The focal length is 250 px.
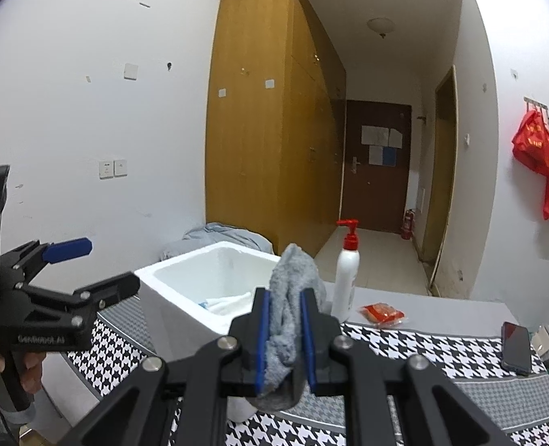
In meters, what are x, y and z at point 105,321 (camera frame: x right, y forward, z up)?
(-0.351, 0.393, -0.197)

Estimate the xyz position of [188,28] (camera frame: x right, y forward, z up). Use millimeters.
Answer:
(-593, 1219, 1313)

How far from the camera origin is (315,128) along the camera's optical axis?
6.937 feet

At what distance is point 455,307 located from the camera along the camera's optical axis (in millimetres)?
447

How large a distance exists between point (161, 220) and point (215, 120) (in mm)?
776

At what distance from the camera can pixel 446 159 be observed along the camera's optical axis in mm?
2155

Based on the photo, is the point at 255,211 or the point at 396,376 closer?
the point at 396,376

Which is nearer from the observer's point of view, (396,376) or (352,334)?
(396,376)

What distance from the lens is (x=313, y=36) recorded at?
67.89 inches

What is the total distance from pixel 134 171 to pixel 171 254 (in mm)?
522

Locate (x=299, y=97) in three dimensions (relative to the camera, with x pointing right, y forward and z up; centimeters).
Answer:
(17.7, 164.5, 91.7)

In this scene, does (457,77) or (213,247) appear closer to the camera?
(213,247)

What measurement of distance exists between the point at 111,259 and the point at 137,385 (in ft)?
4.356

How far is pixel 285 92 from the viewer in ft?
4.609

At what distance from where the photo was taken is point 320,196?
2597 mm

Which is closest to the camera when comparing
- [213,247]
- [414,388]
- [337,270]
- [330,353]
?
[414,388]

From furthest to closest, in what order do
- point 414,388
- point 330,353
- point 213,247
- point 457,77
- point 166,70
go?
point 457,77 > point 166,70 > point 213,247 > point 330,353 > point 414,388

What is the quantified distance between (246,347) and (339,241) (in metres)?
3.323

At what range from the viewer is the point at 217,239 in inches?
61.80

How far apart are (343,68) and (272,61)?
8.017 ft

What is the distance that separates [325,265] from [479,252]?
163.1 cm

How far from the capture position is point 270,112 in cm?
143.8

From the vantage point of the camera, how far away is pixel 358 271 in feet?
7.728
